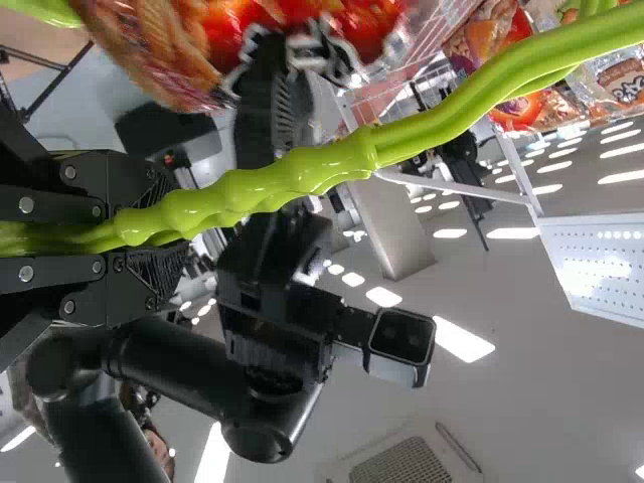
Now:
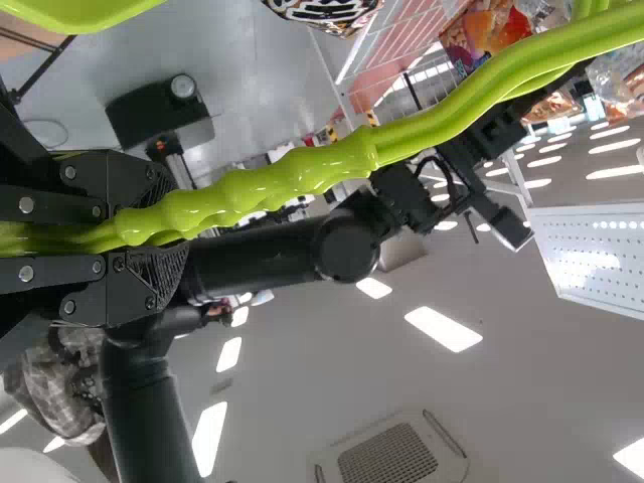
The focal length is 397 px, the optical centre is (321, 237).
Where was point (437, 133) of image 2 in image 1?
moved
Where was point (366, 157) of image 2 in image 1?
moved
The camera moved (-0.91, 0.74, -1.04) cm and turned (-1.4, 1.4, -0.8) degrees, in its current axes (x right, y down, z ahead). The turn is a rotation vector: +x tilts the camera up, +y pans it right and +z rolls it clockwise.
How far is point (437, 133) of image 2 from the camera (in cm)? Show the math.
In image 1: it moved, so can't triangulate
Depth ≈ 11.7 cm
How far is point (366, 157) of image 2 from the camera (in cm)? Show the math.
In image 1: it moved, so can't triangulate
Depth ≈ 11.4 cm
